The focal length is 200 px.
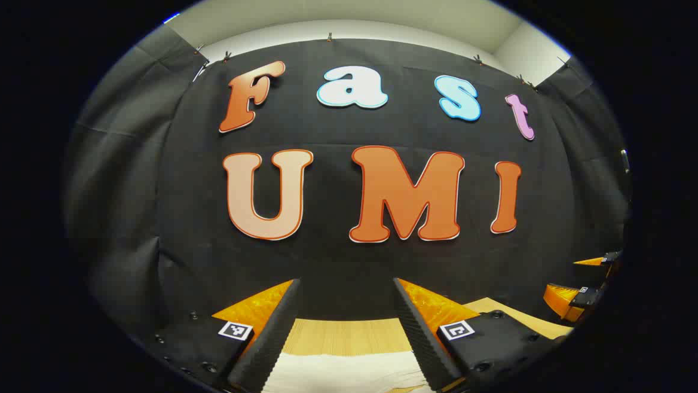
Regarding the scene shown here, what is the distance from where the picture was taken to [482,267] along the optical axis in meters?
0.564

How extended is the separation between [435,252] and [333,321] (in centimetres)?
51.6

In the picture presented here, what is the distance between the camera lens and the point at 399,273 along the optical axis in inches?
22.93

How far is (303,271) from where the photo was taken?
1.930 ft

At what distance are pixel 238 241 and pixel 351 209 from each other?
42.9 centimetres

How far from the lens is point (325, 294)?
0.587 m

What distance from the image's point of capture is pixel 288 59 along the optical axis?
1.939ft

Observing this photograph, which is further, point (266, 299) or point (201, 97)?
point (201, 97)

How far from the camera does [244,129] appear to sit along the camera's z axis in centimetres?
59.4

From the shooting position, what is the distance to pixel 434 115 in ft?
1.836

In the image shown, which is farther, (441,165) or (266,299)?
(441,165)

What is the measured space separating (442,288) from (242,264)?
2.477ft

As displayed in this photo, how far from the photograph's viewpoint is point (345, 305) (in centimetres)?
58.8

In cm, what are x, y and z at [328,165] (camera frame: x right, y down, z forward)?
(-6.3, -10.9, 57.9)

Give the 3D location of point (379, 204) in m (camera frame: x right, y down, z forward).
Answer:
(0.090, 0.026, 0.561)

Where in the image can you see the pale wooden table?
(346, 335)

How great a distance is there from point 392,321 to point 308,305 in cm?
36.8
